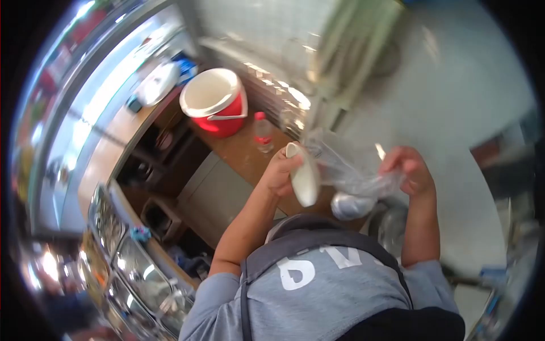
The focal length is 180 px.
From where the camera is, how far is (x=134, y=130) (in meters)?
0.688

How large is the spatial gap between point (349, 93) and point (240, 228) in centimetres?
37.8

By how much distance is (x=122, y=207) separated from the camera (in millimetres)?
553

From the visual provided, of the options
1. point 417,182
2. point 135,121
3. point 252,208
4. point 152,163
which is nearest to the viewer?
point 417,182

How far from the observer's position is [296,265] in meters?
0.191

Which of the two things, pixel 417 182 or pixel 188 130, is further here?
pixel 188 130

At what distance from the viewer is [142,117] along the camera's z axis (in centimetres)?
65.5

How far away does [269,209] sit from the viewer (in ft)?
1.143

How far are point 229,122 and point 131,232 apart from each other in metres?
0.682

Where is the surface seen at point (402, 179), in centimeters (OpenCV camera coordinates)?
(18.8, -0.3, 21.8)

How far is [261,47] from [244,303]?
674 millimetres

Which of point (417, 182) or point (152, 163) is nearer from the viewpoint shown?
point (417, 182)

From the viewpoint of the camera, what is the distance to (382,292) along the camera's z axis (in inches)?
4.77

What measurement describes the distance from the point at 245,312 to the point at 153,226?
100.3cm

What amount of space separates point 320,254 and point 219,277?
0.179 meters

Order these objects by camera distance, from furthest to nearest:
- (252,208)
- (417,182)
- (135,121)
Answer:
(135,121) → (252,208) → (417,182)

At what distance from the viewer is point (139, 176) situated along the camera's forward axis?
2.711 ft

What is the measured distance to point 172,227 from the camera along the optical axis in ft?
2.935

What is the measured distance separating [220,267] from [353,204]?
468 millimetres

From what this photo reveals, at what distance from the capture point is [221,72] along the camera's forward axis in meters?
0.619

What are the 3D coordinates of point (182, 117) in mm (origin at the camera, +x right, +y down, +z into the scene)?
(-626, -418, 951)

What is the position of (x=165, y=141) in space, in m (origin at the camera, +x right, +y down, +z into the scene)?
(-0.739, -0.266, 0.942)

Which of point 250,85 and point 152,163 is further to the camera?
point 152,163
